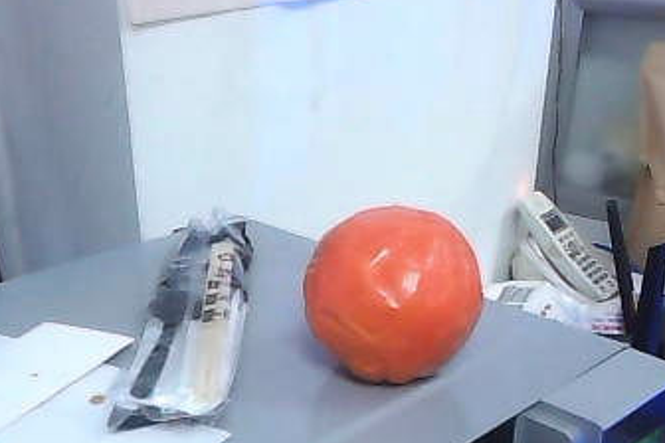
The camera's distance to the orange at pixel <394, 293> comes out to 0.351 m.
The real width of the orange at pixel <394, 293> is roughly 0.073 m.
